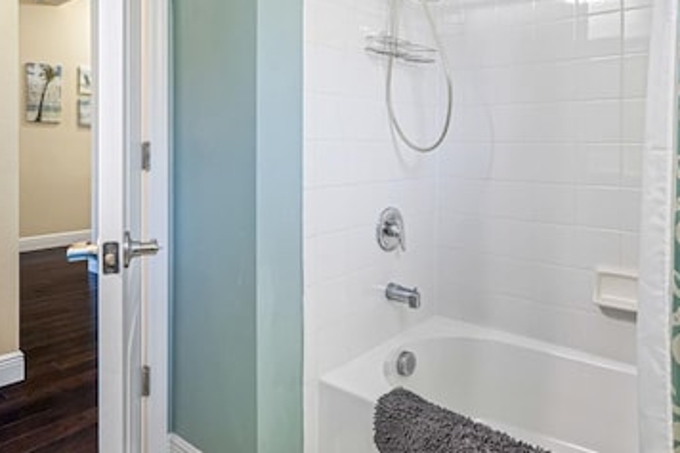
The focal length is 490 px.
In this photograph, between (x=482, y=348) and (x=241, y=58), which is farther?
(x=482, y=348)

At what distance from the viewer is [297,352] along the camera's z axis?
62.6 inches

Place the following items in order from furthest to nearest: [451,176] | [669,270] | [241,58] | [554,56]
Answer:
[451,176], [554,56], [241,58], [669,270]

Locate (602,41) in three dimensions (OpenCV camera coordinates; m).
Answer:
(0.90, -0.63, 1.52)

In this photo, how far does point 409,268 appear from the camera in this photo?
6.49 ft

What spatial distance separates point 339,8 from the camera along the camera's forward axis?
1.55m

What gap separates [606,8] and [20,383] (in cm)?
288

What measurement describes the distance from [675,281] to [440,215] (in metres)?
1.28

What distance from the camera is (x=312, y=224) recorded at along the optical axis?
5.17 feet

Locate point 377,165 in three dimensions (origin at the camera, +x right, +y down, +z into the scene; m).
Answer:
(0.14, -0.23, 1.77)

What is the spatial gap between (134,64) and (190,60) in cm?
53

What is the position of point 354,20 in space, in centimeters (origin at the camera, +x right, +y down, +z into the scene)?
(5, -71, 160)

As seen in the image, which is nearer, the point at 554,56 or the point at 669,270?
the point at 669,270

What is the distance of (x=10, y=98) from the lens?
92.6 inches

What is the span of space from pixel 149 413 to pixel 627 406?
1.55 m

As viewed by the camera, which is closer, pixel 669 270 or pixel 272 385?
pixel 669 270

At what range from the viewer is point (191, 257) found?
5.51ft

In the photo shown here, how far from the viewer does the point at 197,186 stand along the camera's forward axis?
1.62 m

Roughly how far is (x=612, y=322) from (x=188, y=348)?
1.42m

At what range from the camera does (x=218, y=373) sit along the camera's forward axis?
163 cm

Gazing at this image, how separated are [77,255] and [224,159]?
1.75 ft

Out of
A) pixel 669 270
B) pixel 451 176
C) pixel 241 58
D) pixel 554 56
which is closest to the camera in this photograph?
pixel 669 270

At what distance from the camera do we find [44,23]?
4.84 metres
